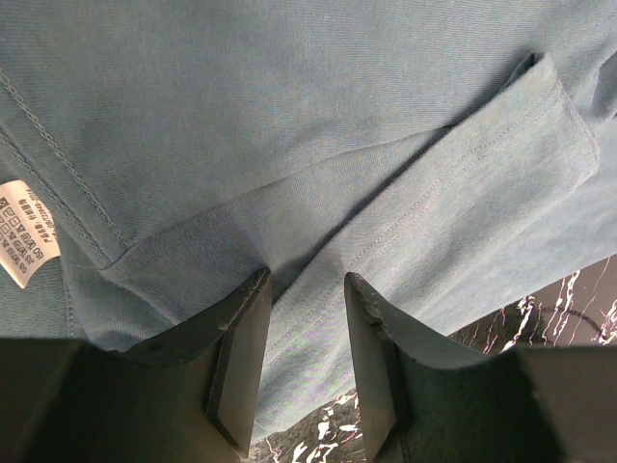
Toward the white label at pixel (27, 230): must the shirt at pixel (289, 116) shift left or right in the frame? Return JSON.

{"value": "left"}

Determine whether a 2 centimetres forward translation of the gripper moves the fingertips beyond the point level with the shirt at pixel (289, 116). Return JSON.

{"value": false}

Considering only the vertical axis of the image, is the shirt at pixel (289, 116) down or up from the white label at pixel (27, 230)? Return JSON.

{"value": "up"}

